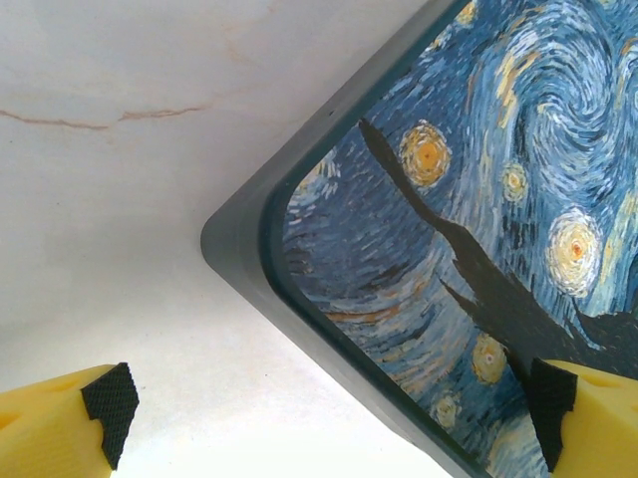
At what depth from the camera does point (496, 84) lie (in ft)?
0.285

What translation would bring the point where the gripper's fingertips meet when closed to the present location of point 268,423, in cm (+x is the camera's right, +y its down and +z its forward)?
(-2.0, 3.1, 4.4)

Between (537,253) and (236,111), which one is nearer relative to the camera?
(537,253)

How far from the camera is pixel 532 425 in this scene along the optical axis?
9.2 centimetres

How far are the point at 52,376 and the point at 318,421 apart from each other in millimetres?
89

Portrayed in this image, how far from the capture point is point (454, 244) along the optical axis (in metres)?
0.081

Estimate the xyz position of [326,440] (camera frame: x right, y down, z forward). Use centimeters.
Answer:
(0.3, 7.7, 14.8)

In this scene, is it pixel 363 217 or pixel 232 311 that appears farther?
pixel 232 311

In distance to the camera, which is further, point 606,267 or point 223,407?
point 223,407

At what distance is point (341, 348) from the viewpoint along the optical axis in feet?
0.224

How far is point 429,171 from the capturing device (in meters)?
0.078

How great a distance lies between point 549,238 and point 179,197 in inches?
4.21

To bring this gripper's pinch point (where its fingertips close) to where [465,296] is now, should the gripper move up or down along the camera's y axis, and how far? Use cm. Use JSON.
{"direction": "up", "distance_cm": 2.3}

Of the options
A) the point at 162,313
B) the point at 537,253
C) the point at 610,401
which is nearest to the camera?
the point at 610,401

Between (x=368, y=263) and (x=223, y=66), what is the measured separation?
0.098 m

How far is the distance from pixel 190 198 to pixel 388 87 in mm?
79

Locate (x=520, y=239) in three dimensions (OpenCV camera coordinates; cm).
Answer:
(4.7, 0.0, 9.0)

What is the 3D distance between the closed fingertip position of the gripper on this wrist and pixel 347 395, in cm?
6.5

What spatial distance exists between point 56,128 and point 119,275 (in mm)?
46

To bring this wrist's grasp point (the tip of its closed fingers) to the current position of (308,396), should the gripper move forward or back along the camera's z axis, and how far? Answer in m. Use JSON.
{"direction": "forward", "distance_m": 0.051}

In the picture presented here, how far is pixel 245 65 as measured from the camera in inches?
5.39

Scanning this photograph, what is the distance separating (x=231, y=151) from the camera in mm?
134

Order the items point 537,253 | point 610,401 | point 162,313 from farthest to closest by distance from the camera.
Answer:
point 162,313 > point 537,253 > point 610,401

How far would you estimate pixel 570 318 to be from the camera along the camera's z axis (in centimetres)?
9.9

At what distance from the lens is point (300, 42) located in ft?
0.480

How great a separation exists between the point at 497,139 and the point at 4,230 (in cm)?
12.9

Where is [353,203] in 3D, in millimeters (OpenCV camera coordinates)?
(6, -6, 70)
